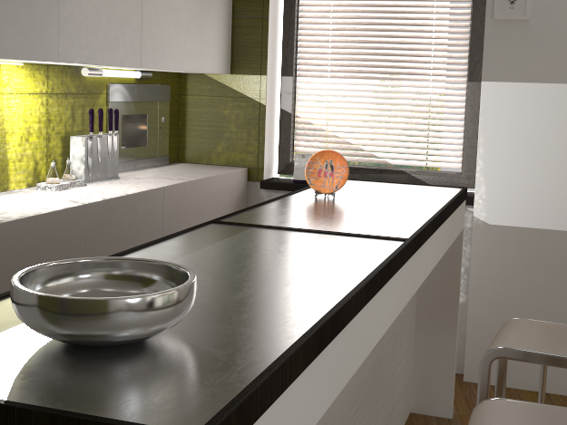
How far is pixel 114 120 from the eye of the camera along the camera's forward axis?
3.93 meters

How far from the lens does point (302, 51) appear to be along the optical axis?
4799mm

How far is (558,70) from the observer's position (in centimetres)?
404

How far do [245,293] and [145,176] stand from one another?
2.54m

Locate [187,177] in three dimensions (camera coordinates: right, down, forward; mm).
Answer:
(-498, -185, 4201)

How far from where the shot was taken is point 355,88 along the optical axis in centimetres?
473

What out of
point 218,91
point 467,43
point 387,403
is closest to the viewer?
point 387,403

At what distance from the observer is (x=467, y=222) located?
4415 mm

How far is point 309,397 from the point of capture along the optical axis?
1.49m

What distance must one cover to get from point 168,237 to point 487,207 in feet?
7.90

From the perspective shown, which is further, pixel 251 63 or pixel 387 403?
pixel 251 63

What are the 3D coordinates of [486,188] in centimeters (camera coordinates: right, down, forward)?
(108, -13, 424)

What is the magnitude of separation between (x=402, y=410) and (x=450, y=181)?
1421 millimetres

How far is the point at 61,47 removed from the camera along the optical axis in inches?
124

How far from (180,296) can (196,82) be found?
3618mm

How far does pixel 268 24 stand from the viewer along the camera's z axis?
464 cm

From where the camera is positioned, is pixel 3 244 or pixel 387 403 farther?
pixel 387 403

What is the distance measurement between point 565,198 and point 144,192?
2.14 m

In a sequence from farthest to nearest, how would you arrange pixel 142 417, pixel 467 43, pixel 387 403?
pixel 467 43 > pixel 387 403 > pixel 142 417

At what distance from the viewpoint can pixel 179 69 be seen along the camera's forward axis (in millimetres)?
4116

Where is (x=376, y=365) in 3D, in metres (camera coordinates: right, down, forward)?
(0.36, 0.59, 3.10)

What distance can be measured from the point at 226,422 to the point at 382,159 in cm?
374

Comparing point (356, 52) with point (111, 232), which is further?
point (356, 52)
